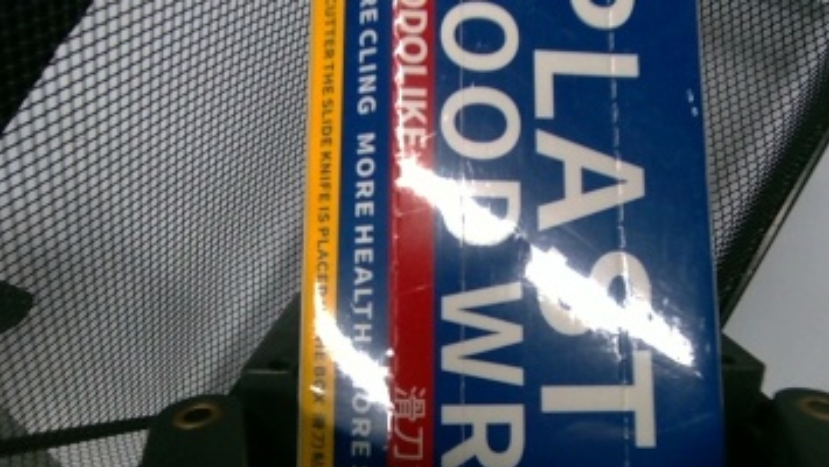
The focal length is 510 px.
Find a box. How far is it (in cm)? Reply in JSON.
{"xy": [510, 402], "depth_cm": 5.6}
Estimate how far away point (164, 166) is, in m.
0.266
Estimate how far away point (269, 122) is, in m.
0.255
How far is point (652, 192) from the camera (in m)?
0.058
